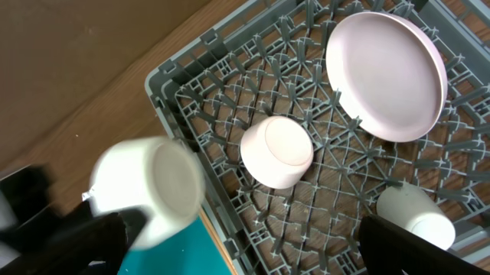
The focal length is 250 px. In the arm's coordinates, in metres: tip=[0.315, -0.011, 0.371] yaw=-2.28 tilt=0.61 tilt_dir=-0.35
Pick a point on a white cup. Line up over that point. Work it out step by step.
White cup: at (276, 147)
Where the gripper would land: (290, 185)
Error right in the picture ~ -0.017 m
Error up in the picture ~ 0.055 m
Picture right, in the arm's axes = (cos(yaw), sin(yaw)) = (cos(-2.28), sin(-2.28)) = (-0.651, -0.759)
Picture up, in the arm's axes = (-sin(yaw), cos(yaw)) = (0.759, -0.651)
Move = error right * picture right + error up * picture up = -0.017 * (-0.651, -0.759) + 0.055 * (0.759, -0.651) = (0.053, -0.023) m
New position = tip + move = (0.315, -0.011) + (0.053, -0.023) = (0.368, -0.034) m
Length of the move = sqrt(0.053**2 + (-0.023)**2) = 0.058 m
Lined up before the move (within 0.02 m)? 0.058 >= 0.02, so no
